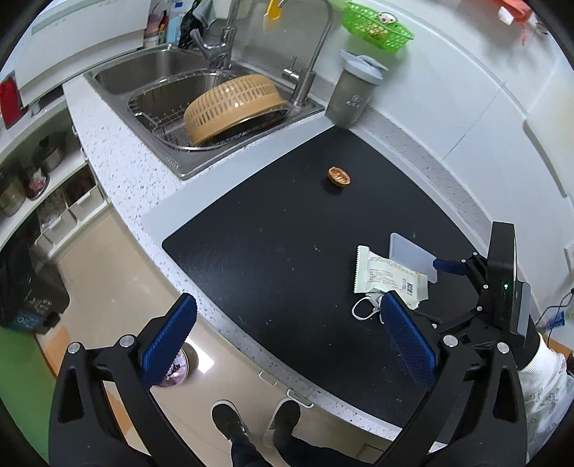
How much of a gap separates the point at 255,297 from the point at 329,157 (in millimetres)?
275

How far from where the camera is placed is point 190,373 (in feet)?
2.501

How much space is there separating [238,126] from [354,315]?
333 millimetres

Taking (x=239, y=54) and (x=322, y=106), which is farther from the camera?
(x=239, y=54)

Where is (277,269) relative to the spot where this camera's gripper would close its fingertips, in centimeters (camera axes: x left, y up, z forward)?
(1.0, -0.6, 11.1)

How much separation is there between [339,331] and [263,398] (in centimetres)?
87.2

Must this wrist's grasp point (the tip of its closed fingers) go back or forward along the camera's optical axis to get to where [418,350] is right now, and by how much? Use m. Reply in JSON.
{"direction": "back", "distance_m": 0.065}

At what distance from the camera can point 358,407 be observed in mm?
181

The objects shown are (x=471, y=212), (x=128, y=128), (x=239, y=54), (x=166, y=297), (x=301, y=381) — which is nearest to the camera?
(x=301, y=381)

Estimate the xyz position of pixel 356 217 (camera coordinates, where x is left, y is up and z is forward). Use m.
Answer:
(-0.104, 0.023, 0.318)

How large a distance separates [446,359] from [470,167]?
54.8cm

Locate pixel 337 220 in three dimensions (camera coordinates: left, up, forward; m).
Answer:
(-0.072, 0.018, 0.304)

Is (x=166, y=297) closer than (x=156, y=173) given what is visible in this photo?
No

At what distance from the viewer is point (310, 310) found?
0.228m

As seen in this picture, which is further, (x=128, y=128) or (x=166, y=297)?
(x=166, y=297)

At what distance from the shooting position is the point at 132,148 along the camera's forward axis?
266mm

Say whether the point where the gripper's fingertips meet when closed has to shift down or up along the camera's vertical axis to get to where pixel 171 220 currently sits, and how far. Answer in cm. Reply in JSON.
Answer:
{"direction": "up", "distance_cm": 5.0}

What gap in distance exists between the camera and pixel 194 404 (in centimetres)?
69.0

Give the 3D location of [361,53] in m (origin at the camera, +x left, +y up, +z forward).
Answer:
(-0.178, 0.428, 0.374)

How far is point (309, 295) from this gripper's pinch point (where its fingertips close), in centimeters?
11.5

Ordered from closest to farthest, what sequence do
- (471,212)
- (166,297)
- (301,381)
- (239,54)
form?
1. (301,381)
2. (471,212)
3. (239,54)
4. (166,297)

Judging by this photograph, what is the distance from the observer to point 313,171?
13.46 inches

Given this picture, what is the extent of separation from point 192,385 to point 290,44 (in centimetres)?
129.8

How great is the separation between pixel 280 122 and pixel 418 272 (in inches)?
14.09

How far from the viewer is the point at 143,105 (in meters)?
0.382

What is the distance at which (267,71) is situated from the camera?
0.533 m

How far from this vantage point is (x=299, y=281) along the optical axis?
242mm
